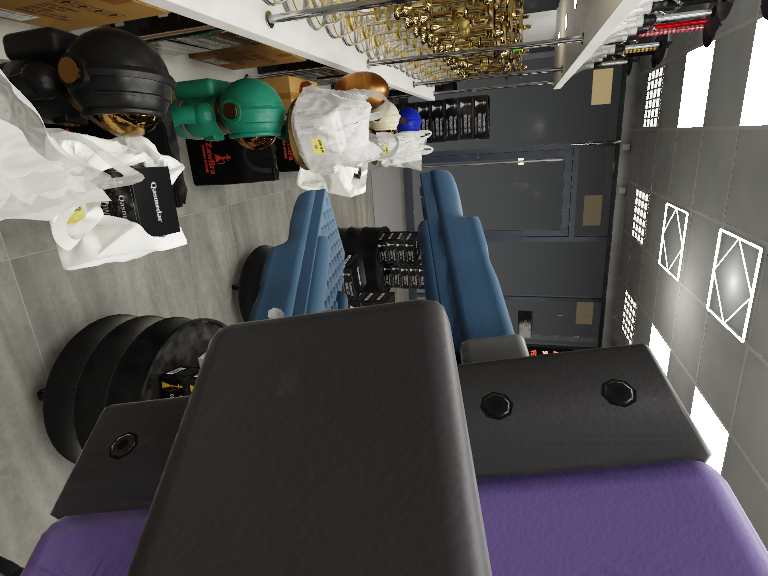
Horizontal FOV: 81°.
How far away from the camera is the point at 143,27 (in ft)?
5.50

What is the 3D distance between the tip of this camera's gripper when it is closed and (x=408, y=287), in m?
3.62

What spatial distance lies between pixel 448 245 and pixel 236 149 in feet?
7.40

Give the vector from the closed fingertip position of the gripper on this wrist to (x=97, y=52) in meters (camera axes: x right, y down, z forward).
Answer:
(-0.645, -0.506, 0.858)

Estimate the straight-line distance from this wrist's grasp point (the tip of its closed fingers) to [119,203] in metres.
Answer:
1.13

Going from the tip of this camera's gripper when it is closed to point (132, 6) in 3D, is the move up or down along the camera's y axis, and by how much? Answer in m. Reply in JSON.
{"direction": "up", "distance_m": 0.806}

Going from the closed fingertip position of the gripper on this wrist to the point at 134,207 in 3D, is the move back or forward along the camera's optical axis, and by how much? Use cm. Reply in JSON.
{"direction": "forward", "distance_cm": 90.9}

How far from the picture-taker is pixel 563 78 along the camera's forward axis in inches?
124.04

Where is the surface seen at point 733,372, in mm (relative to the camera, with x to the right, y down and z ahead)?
(2159, 522, 2778)

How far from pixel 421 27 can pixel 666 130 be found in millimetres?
3214

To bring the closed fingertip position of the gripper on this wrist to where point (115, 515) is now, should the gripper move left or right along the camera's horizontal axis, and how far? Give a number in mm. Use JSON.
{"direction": "left", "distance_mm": 38}

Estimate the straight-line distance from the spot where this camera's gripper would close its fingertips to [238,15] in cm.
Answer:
141.0

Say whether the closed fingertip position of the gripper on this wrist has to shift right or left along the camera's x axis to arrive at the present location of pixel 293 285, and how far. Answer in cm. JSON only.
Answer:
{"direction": "left", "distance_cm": 2.1}

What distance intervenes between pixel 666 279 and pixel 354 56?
344.9 centimetres

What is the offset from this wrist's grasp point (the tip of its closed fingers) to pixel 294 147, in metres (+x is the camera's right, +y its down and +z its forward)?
(-0.342, -0.514, 1.568)

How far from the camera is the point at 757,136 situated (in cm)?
257.0

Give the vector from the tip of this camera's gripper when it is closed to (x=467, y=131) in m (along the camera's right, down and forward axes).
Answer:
(0.918, -1.693, 4.779)

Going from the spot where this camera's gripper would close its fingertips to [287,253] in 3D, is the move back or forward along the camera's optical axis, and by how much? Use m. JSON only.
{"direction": "back", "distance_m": 0.033}

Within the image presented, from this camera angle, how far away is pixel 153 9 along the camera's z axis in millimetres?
1369

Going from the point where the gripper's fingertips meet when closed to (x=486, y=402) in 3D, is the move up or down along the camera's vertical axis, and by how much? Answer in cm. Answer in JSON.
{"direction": "down", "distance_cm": 4.3}
